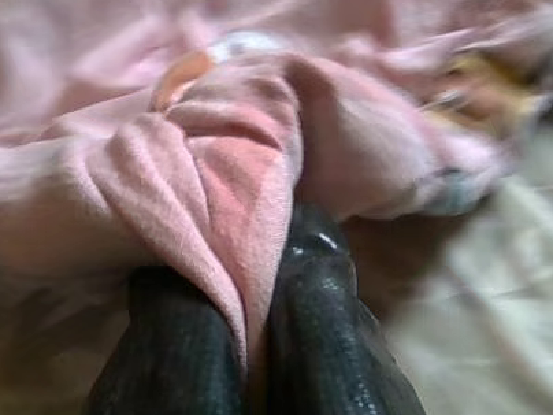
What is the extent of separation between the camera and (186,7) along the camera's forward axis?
0.849 ft

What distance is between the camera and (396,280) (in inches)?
7.47

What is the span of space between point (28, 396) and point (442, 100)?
0.192 meters

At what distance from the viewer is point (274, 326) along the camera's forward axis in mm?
64

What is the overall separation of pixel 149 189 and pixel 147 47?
17.8 centimetres

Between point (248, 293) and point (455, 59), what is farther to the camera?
point (455, 59)

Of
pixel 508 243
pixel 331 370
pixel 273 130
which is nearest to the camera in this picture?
pixel 331 370

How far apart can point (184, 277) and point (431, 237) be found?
153mm

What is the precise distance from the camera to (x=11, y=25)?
0.645ft

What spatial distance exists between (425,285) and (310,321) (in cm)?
13.8

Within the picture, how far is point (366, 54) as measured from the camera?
261 millimetres

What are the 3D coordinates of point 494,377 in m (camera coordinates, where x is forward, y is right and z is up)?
(0.175, 0.067, -0.053)

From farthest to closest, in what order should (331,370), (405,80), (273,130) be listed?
(405,80) > (273,130) > (331,370)

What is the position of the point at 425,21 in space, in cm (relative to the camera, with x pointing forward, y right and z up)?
(27.3, 6.9, 8.7)

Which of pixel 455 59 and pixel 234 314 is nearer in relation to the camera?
pixel 234 314

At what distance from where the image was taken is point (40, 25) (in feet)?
0.664

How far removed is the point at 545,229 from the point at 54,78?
7.67 inches

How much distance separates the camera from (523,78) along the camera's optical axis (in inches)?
9.24

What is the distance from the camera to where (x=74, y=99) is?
20.5cm

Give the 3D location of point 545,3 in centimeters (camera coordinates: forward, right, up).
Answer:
(25.4, 11.5, 8.7)

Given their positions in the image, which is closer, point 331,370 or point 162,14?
point 331,370

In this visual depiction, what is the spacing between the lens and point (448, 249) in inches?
7.92
